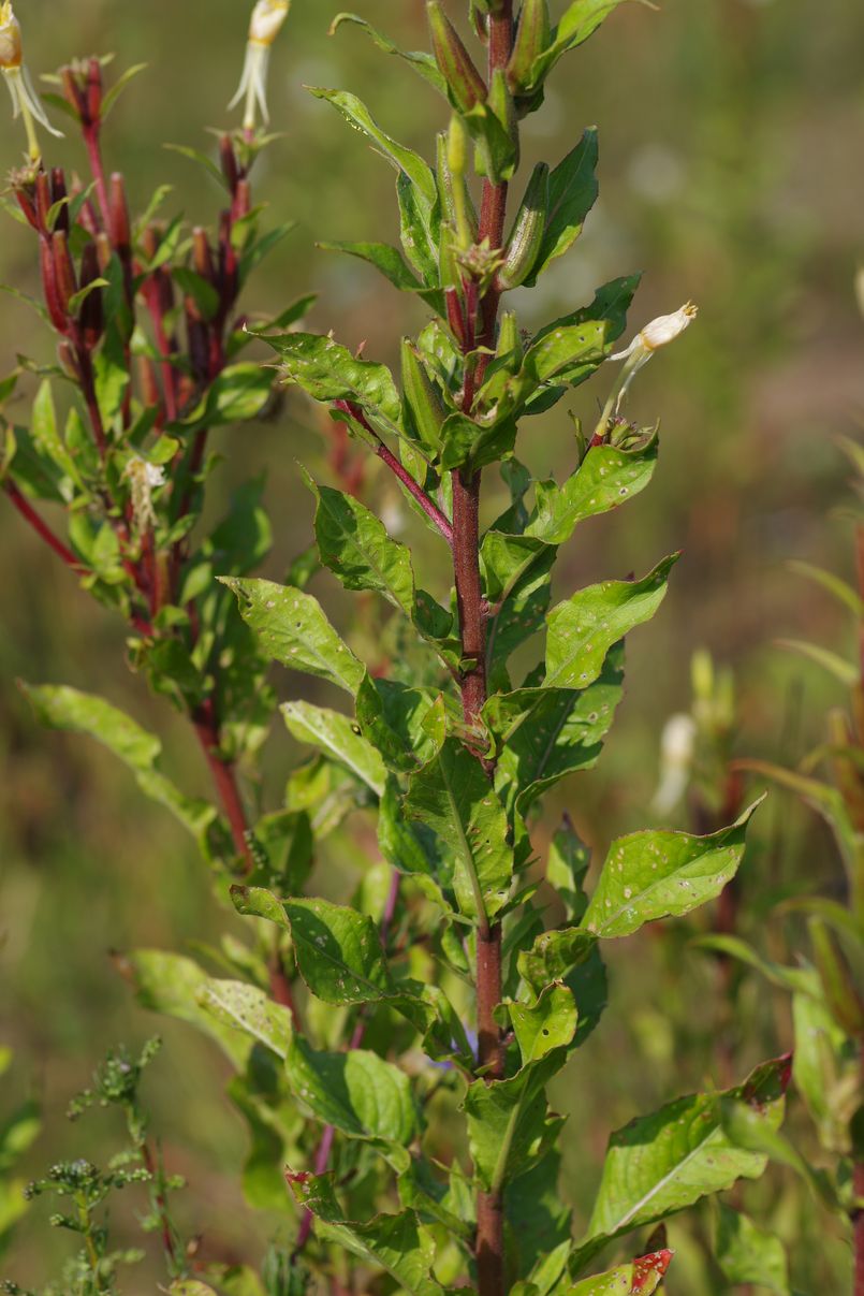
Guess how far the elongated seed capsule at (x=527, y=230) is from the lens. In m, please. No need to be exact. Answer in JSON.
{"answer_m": 0.37}
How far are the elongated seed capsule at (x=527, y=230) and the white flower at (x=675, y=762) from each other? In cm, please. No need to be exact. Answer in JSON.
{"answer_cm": 28}
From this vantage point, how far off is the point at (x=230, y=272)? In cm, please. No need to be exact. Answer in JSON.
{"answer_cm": 47}
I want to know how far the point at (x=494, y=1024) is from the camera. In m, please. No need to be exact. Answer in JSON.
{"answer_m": 0.40}
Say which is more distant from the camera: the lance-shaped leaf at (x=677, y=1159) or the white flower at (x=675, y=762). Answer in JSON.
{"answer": "white flower"}
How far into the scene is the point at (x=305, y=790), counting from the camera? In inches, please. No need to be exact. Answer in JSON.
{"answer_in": 19}
